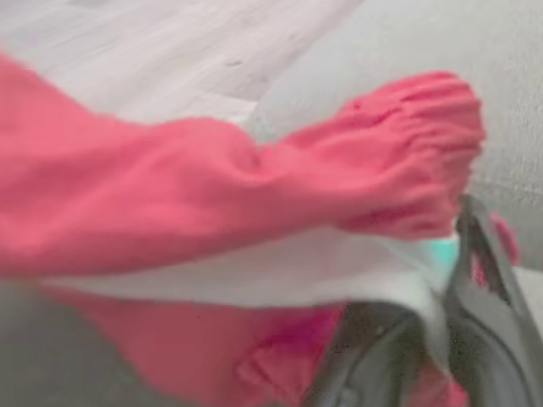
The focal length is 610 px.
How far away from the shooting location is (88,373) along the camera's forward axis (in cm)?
22.6

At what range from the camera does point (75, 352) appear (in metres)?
0.234

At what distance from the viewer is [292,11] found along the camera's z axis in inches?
64.05

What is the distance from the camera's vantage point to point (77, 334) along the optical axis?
0.241 meters

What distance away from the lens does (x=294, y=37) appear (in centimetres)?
148.0

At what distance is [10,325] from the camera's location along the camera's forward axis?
0.248m

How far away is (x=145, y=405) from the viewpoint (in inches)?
8.31
